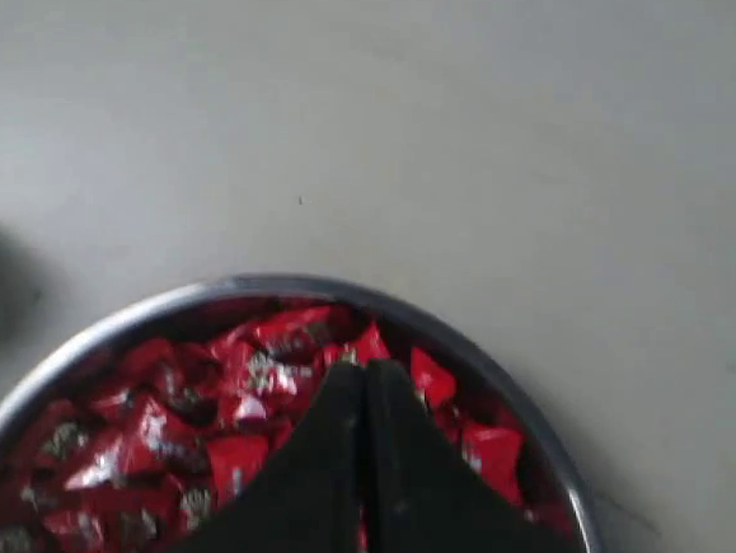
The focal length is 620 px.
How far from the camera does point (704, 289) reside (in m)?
0.27

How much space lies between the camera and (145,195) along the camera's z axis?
0.29 meters

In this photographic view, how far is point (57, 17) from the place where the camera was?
32.5 centimetres

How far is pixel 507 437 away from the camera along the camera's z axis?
8.85 inches

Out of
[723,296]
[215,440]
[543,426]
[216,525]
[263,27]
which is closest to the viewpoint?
[216,525]

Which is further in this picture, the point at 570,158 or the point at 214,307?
the point at 570,158

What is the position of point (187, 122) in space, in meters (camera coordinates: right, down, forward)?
(-0.088, -0.075, 0.302)

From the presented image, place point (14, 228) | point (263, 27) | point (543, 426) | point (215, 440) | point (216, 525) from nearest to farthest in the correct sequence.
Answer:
point (216, 525) → point (543, 426) → point (215, 440) → point (14, 228) → point (263, 27)

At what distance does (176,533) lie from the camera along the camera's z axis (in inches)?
9.02

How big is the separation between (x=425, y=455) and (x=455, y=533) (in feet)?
0.06

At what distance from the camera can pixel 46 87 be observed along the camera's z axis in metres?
0.31

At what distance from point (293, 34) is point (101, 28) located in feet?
0.33

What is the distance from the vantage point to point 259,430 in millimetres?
239

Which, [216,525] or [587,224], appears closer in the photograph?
[216,525]

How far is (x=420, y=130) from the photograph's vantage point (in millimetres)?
296

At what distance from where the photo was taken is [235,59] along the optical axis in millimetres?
312

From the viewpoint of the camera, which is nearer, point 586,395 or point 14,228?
point 586,395

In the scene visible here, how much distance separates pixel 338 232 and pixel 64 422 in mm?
132

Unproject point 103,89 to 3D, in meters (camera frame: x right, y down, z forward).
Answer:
(-0.132, -0.093, 0.310)

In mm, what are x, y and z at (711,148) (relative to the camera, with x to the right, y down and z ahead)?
(157, -59, 287)

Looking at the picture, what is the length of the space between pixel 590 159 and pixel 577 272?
56 mm

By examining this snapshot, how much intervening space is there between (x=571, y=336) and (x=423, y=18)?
0.17 m

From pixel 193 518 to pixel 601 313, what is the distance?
0.18 meters
